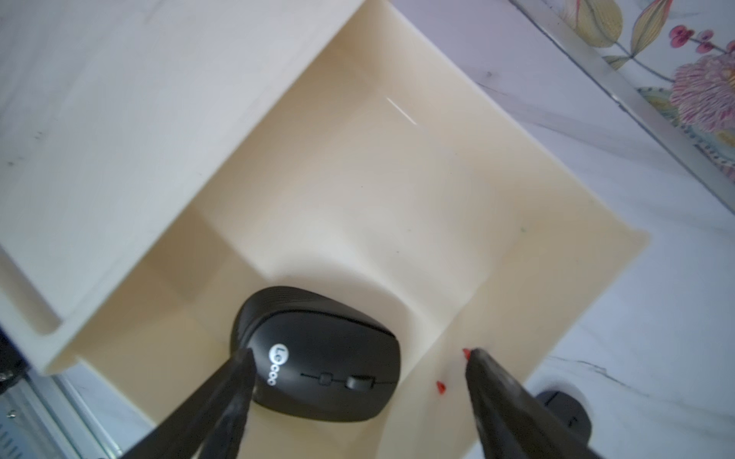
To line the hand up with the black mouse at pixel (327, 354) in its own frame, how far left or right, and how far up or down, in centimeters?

1.8 cm left; 3.8 cm down

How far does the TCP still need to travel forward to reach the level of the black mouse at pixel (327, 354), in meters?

0.034 m

